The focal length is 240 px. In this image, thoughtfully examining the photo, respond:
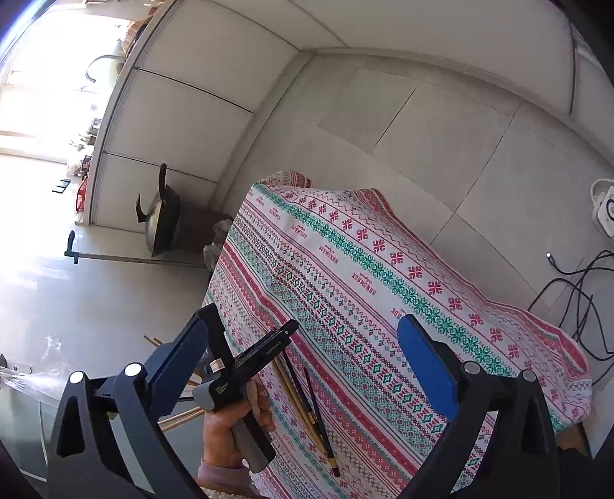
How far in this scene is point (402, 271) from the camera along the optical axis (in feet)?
0.801

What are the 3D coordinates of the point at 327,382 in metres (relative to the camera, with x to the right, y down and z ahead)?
(0.033, 0.178, 0.293)

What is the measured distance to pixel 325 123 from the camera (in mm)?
761

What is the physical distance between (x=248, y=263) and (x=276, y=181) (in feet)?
0.727

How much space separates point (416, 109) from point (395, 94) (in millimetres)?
106

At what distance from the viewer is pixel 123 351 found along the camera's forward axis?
584 mm

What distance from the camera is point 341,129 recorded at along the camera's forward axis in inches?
27.53

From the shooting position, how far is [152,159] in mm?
875

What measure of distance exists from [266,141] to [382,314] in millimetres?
1020

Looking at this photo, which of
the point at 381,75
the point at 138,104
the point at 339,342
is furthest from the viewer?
the point at 138,104

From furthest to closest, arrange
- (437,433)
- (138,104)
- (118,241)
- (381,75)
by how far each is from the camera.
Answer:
(118,241) → (138,104) → (381,75) → (437,433)

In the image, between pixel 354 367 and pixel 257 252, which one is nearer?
pixel 354 367

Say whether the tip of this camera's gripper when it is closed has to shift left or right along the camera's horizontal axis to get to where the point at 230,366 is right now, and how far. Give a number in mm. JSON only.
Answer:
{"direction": "left", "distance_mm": 82}

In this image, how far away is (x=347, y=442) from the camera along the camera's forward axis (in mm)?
248

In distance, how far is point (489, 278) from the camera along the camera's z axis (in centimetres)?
35.7

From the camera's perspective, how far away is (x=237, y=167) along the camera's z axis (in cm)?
114.9

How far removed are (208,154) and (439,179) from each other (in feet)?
3.293

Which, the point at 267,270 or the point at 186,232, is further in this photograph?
the point at 186,232

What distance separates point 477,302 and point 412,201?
35.4cm

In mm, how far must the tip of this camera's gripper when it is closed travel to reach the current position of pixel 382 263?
166

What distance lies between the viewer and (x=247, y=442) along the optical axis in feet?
0.676

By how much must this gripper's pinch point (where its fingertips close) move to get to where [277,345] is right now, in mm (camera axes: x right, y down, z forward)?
(-32, 74, 141)

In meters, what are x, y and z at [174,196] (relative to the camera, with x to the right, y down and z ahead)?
(-0.551, -0.247, 0.888)

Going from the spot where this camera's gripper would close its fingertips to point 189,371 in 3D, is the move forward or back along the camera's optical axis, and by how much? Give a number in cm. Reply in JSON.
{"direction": "back", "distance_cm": 4.5}

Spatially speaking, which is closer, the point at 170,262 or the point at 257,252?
the point at 257,252

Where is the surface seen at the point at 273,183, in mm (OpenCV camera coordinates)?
(-72, -166, 542)

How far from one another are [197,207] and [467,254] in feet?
3.421
